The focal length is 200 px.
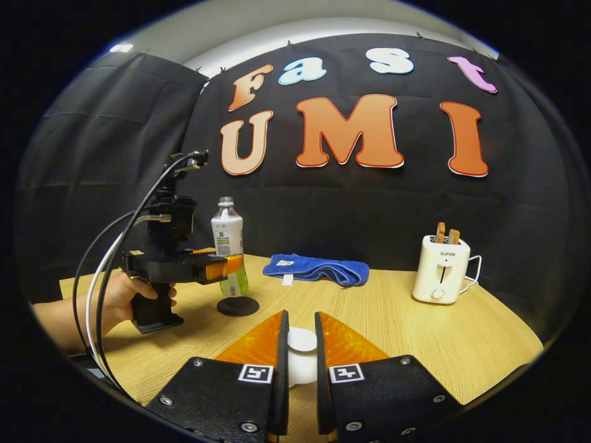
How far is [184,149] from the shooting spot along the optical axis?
1.000 m

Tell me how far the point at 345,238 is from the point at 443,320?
1.386 feet

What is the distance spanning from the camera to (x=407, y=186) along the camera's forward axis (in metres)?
0.496

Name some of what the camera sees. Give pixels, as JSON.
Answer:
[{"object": "white teacup lid", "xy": [301, 339]}]

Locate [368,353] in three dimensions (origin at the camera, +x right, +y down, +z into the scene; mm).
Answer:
(40, 82, 78)

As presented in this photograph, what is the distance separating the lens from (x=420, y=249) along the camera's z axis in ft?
1.686

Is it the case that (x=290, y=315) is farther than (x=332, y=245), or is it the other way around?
(x=332, y=245)

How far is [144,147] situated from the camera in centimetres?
79.9

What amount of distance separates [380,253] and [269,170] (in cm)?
51.3

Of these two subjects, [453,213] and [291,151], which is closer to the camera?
[453,213]

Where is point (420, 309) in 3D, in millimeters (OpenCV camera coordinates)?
(271, 217, 319)

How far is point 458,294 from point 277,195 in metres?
0.661

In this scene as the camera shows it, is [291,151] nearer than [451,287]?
No

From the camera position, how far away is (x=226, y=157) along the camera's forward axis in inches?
31.57

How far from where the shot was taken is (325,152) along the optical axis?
60.1 cm

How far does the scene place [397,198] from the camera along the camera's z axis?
1.700ft

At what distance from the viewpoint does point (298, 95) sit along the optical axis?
62.8 centimetres

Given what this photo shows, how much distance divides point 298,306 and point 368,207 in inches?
15.01
